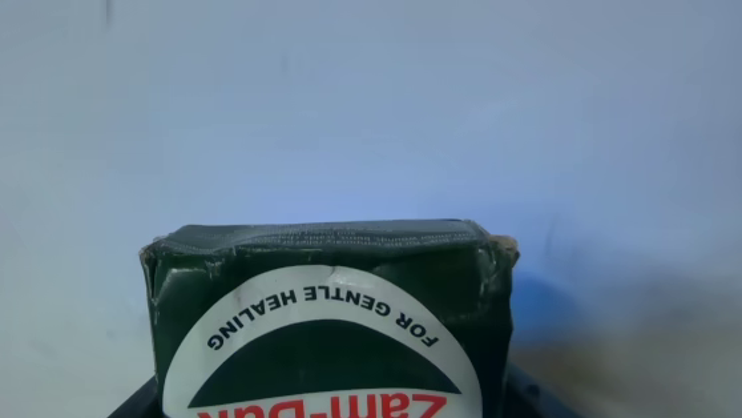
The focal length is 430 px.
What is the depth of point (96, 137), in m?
0.17
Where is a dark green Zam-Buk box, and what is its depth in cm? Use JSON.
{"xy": [333, 324], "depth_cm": 7.2}
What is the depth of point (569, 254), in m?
0.15
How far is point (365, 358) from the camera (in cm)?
7.2
